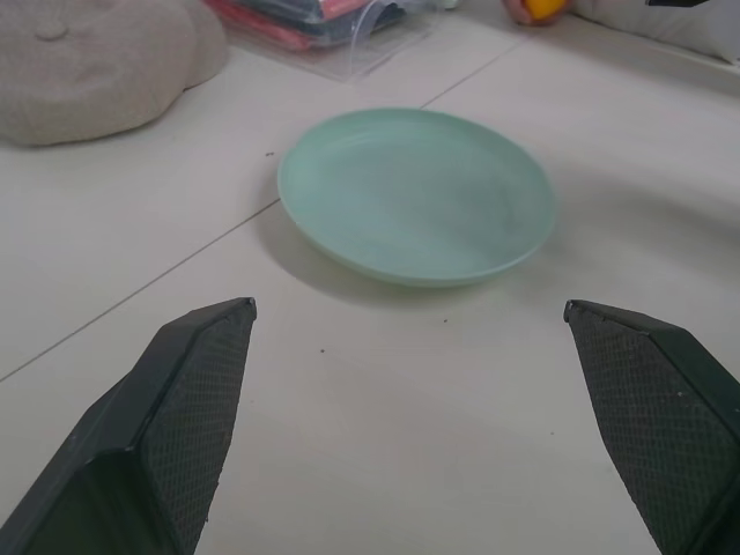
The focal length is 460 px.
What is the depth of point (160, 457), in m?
0.061
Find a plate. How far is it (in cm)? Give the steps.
Pixel: (415, 191)
Edge pixels: (277, 179), (556, 217)
Apparent size = √((556 − 277)² + (217 − 179)²) = 282 px
Physical size ≈ 18.7 cm
Depth = focal length × physical size / apparent size = 460 × 18.7 / 282 = 30.5 cm
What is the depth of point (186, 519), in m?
0.067
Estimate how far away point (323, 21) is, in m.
0.464
